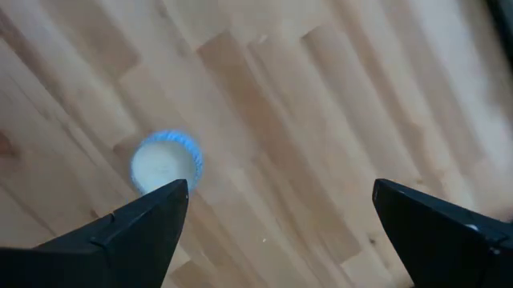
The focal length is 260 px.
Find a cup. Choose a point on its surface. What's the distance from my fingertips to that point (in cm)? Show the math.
Where the fingertips would meet: at (286, 188), depth ≈ 10.9 cm
Cup: at (167, 163), depth ≈ 23.5 cm
Forward = object depth − fingertip depth = 23.5 − 10.9 = 12.6 cm
Right of the fingertips ≈ -9.6 cm
Down from the fingertips ≈ -0.1 cm
Total distance = √(forward² + right² + down²) = √(12.6² + (-9.6)² + (-0.1)²) = 15.8 cm
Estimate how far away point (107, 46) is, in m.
0.23
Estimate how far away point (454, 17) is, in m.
0.27
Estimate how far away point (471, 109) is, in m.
0.29
